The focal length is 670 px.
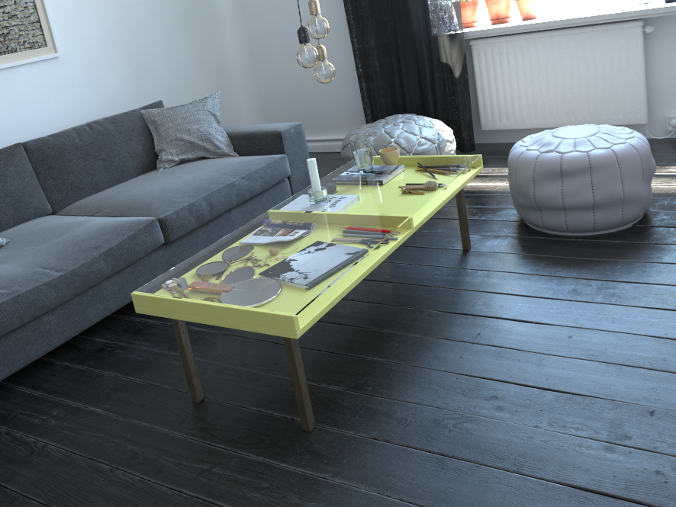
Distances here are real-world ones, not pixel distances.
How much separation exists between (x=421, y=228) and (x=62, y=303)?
162 centimetres

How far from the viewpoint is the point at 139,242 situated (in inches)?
108

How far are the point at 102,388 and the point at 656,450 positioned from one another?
1.70 meters

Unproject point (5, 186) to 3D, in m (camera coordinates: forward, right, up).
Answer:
(3.04, -1.52, 0.31)

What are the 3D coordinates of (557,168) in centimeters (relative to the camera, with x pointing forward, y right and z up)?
(274, 90, 35)

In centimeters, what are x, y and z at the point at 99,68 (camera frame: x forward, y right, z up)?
(389, -143, 110)

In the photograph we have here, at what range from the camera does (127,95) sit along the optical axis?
13.4ft

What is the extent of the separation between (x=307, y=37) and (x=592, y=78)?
241 cm

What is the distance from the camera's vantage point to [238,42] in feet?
16.1

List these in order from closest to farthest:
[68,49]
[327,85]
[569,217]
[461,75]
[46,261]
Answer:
[46,261] → [569,217] → [68,49] → [461,75] → [327,85]

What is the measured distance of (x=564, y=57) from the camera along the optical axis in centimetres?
390

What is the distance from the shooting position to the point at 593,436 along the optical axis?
174 centimetres

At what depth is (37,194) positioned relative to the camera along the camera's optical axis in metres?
3.18

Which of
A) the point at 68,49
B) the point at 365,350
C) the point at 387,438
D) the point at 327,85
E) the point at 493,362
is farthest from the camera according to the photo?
the point at 327,85

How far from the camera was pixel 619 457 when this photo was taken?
5.44ft

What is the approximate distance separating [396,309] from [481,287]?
336mm

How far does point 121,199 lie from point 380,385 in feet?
5.60

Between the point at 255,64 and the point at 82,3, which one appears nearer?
the point at 82,3

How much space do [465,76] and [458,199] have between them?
1.58 metres

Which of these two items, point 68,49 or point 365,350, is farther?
point 68,49

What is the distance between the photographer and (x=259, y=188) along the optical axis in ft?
11.1

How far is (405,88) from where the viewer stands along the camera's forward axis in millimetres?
4303

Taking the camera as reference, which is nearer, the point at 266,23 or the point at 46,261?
the point at 46,261
